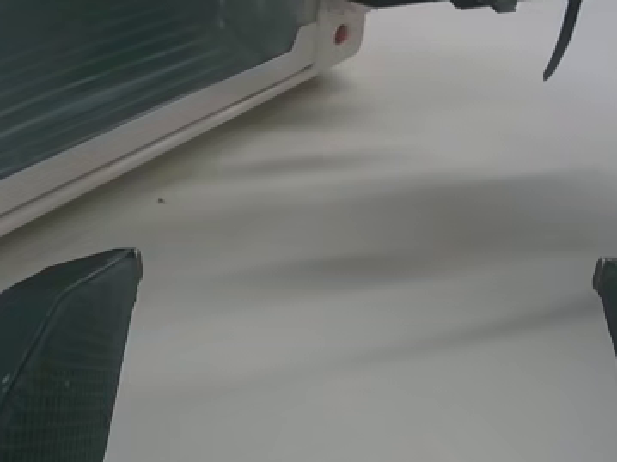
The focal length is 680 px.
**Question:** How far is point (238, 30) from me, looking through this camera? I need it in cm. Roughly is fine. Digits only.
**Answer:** 37

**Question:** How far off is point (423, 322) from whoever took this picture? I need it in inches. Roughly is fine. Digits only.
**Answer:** 12

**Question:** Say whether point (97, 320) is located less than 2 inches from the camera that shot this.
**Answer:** No.

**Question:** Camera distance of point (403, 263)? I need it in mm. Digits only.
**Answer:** 328

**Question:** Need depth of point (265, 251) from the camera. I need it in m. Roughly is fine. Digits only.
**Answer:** 0.33

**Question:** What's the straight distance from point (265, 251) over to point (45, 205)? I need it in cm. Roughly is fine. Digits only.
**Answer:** 10

